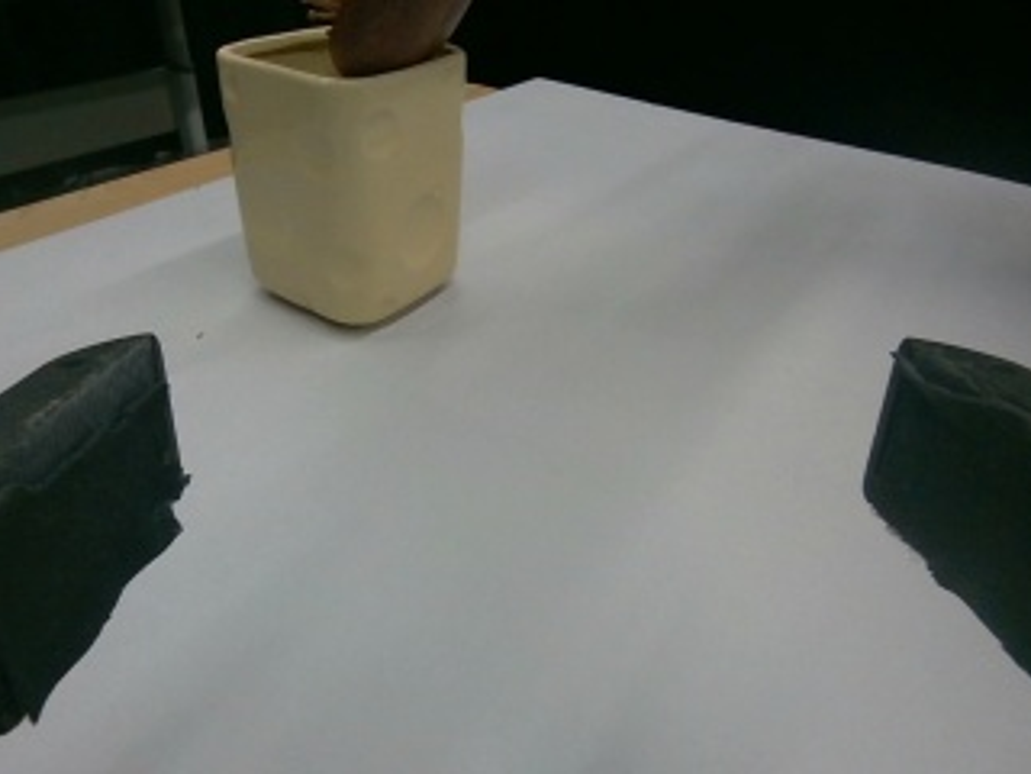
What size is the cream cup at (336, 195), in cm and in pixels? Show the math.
True span: about 10.3 cm
Edges: (332, 320), (341, 75)
Span in pixels = sqrt((341 - 332)^2 + (320 - 75)^2) = 245 px
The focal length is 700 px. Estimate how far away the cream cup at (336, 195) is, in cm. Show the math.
Depth = focal length * true span / span in pixels = 700 * 10.3 / 245 = 29.4 cm
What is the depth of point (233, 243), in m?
0.385
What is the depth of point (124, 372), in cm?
7.3
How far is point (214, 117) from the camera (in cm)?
169.2
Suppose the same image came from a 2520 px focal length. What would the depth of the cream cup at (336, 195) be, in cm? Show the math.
Depth = focal length * true span / span in pixels = 2520 * 10.3 / 245 = 105.9 cm
